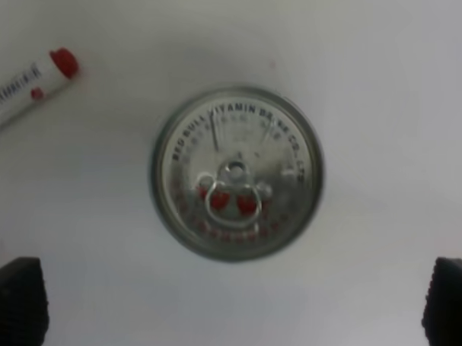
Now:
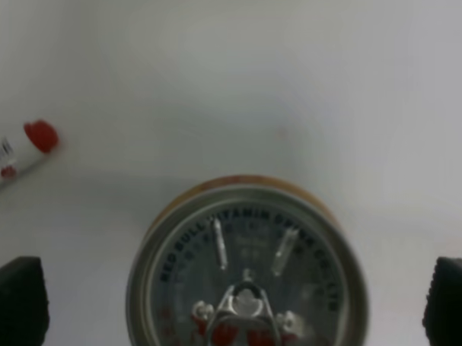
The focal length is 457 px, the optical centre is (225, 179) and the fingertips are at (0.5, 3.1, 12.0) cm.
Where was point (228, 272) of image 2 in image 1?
[223, 153]
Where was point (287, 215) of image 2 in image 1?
[268, 109]
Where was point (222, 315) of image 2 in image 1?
[218, 185]
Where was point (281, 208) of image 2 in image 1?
[264, 103]
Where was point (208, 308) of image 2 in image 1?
[208, 180]
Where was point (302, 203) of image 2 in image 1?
[280, 98]
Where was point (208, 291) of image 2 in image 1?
[208, 167]
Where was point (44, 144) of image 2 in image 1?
[67, 69]
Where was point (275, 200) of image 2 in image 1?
[259, 97]
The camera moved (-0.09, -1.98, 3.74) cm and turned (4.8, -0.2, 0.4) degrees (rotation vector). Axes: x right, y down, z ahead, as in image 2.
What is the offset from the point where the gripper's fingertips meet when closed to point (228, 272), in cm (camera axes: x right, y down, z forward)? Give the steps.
In image 1: (223, 153)
Lens distortion: small
Corrected for the turn = (223, 153) rotated by (-4.8, 0.2, -0.4) degrees = (225, 191)
Disparity in y = 191 - 272 = -81 px
Pixels from centre = 191 - 179 = 12 px
Depth = (focal length * move down - pixels from centre * move ahead) / disparity = (457 * (-1.98) - 12 * 3.74) / (-81) = (-904.86 - 44.88) / (-81) = -949.74 / (-81) = 11.7 cm
Right of the camera = (x - centre x) * depth / focal length = (228 - 225) * 11.7 / 457 = 0.1 cm
Down from the camera = (y - centre y) * depth / focal length = (272 - 179) * 11.7 / 457 = 2.4 cm
Offset = (right, down, depth) - fingertips = (0.1, 2.4, 11.7) - (0.5, 3.1, 12.0) = (-0.4, -0.7, -0.3) cm
Is that point where the fingertips would close? yes
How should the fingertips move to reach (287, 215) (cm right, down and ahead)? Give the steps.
In image 1: (268, 109)
Lens distortion: small
Corrected for the turn = (268, 109) rotated by (-4.8, 0.2, -0.4) degrees = (269, 147)
Disparity in y = 147 - 215 = -68 px
Pixels from centre = 147 - 179 = -32 px
Depth = (focal length * move down - pixels from centre * move ahead) / disparity = (457 * (-1.98) - (-32) * 3.74) / (-68) = (-904.86 - (-119.68)) / (-68) = -785.18 / (-68) = 11.5 cm
Right of the camera = (x - centre x) * depth / focal length = (287 - 225) * 11.5 / 457 = 1.6 cm
Down from the camera = (y - centre y) * depth / focal length = (215 - 179) * 11.5 / 457 = 0.9 cm
Offset = (right, down, depth) - fingertips = (1.6, 0.9, 11.5) - (0.5, 3.1, 12.0) = (1.1, -2.2, -0.5) cm
Is that point where the fingertips would close? no
